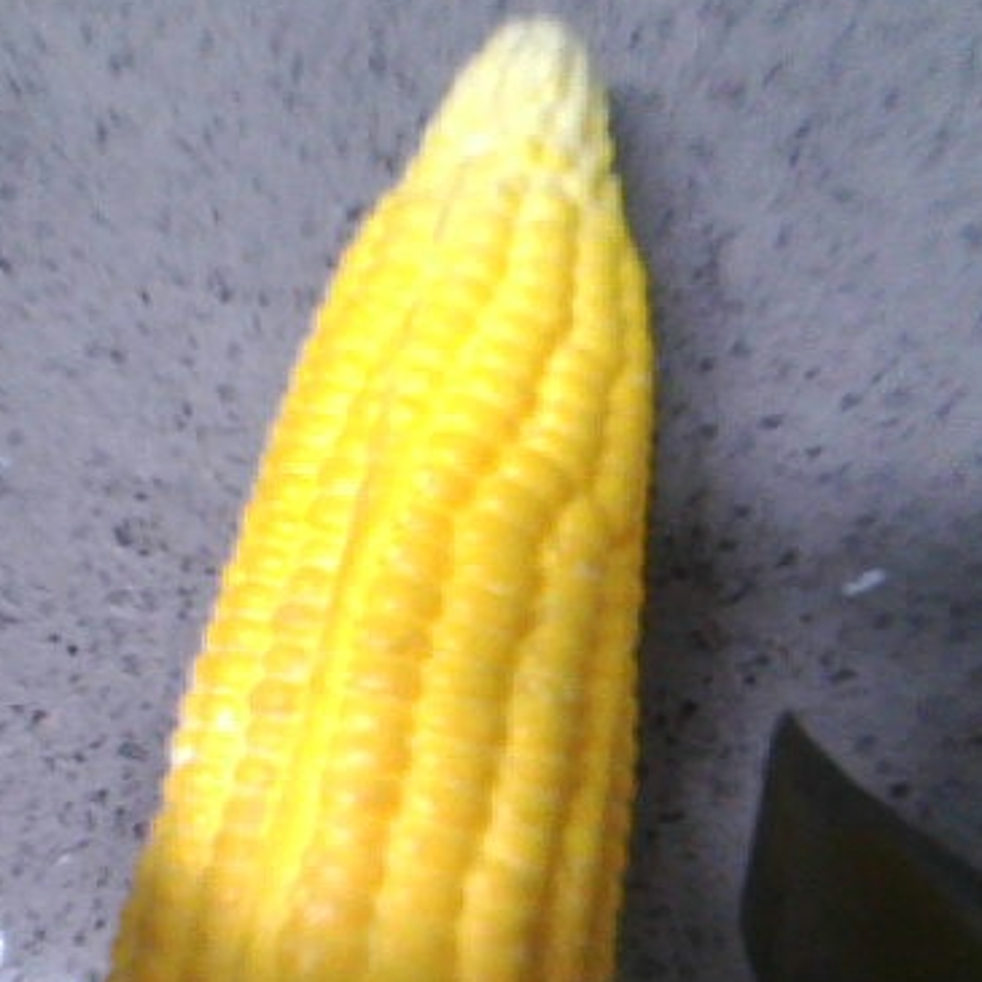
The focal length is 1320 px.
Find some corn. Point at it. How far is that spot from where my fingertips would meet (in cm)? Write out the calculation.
Where the fingertips would meet: at (351, 876), depth ≈ 11.7 cm
Corn: at (434, 655), depth ≈ 13.1 cm
Ahead = object depth − fingertip depth = 13.1 − 11.7 = 1.4 cm
Right of the fingertips ≈ 0.9 cm
Down from the fingertips ≈ -1.8 cm
Straight-line distance = √(ahead² + right² + down²) = √(1.4² + 0.9² + (-1.8)²) = 2.5 cm
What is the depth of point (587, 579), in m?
0.14
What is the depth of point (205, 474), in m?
0.19
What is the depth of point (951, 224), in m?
0.18
